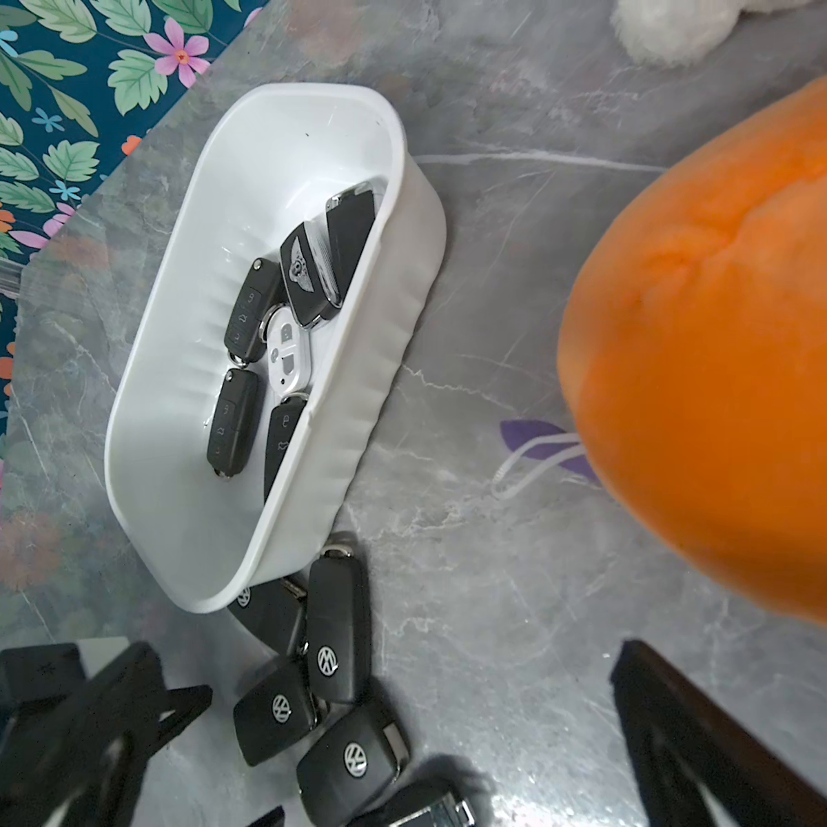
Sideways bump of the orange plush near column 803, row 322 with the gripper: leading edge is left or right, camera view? right
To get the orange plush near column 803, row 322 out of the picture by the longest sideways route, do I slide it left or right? left
